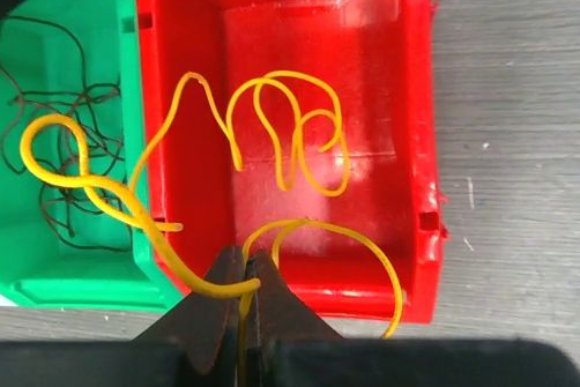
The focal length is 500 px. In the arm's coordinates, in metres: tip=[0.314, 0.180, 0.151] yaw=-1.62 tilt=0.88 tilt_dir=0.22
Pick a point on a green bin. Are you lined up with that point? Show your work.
Green bin: at (45, 274)
Spot straight below the gripper: (320, 220)
Gap right in the picture ~ -0.157 m
Gap up in the picture ~ -0.034 m
Picture right, in the arm's axes = (cos(yaw), sin(yaw)) = (cos(-1.62), sin(-1.62)) = (-0.049, -0.999)
Picture up, in the arm's axes = (-sin(yaw), cos(yaw)) = (0.999, -0.049)
Move = gap right * picture right + gap up * picture up = -0.157 * (-0.049, -0.999) + (-0.034) * (0.999, -0.049) = (-0.026, 0.159) m
Target = tip + move = (0.314, 0.180) + (-0.026, 0.159) = (0.288, 0.339) m
Length of the move = sqrt((-0.026)**2 + 0.159**2) = 0.161 m
Lined up (within 0.02 m)? 0.161 >= 0.02, so no
